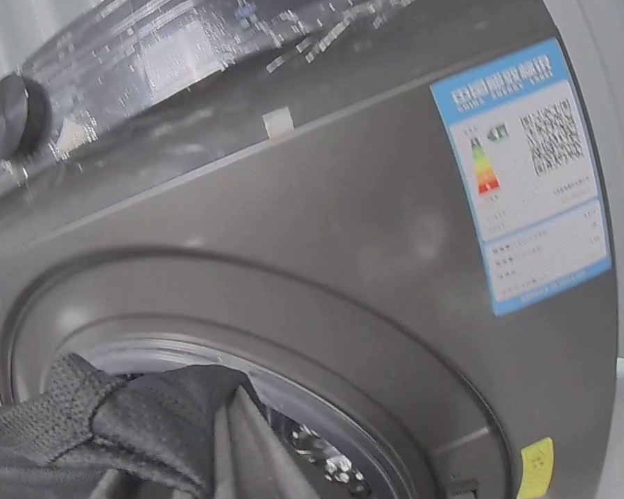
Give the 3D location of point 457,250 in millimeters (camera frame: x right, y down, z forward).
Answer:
(70, 2, 176)

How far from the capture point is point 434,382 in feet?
0.678

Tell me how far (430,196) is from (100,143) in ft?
0.571

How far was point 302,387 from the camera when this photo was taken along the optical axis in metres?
0.221

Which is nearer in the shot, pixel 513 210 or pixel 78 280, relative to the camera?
pixel 513 210

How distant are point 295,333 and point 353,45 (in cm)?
15.3

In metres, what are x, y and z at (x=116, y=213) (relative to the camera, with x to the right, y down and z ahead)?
(-0.113, -0.019, 0.189)

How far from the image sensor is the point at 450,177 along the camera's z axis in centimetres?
16.5

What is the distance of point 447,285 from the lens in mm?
183

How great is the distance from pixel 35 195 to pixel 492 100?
0.270m

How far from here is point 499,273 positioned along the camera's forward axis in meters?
0.177

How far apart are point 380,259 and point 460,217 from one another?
0.042 metres

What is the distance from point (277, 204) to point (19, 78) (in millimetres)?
184

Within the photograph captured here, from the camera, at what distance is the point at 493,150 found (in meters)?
0.160

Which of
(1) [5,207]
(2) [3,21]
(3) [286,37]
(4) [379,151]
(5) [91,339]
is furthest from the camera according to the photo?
(2) [3,21]

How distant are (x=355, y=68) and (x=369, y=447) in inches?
8.57

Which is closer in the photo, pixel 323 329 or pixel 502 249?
pixel 502 249

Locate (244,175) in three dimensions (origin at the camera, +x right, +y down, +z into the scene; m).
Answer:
(-0.032, -0.036, 0.174)

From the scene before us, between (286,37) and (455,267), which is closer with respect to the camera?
(286,37)

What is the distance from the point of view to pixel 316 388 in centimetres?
22.1

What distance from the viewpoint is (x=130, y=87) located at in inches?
6.27

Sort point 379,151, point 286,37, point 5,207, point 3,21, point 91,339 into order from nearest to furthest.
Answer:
point 286,37, point 379,151, point 5,207, point 91,339, point 3,21

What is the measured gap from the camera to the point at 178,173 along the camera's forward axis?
0.579 feet
